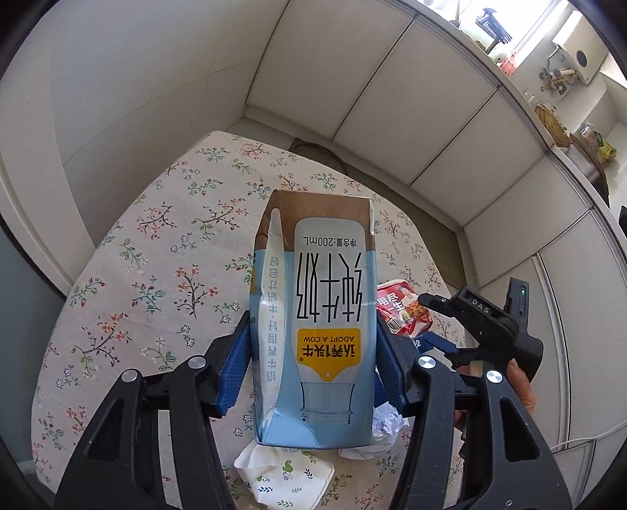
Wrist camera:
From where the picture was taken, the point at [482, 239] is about 0.942 meters away.
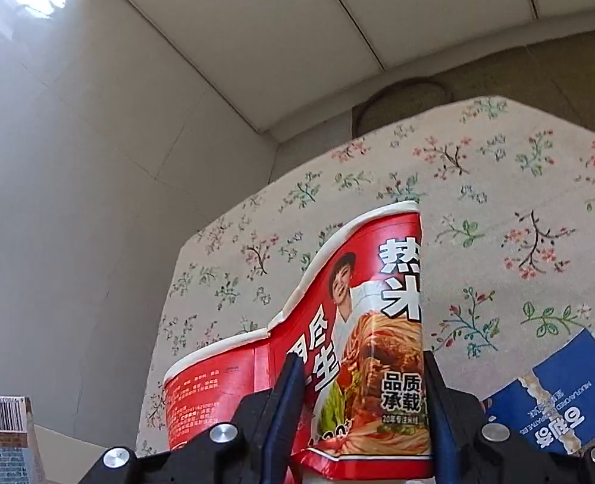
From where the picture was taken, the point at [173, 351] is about 0.400 meters away.
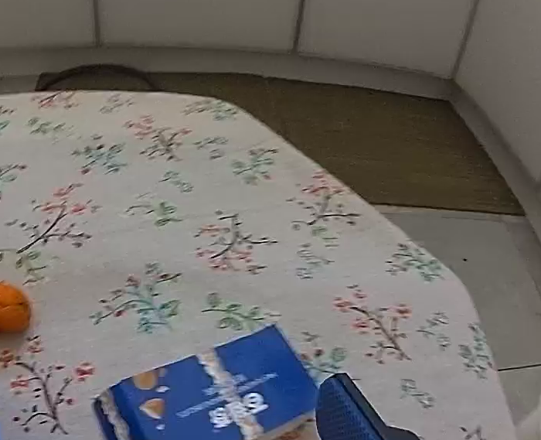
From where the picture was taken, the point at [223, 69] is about 0.991 meters away.
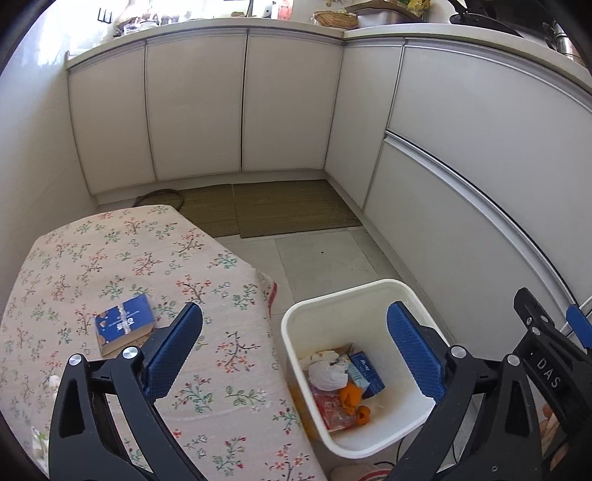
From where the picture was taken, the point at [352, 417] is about 0.324 meters away.
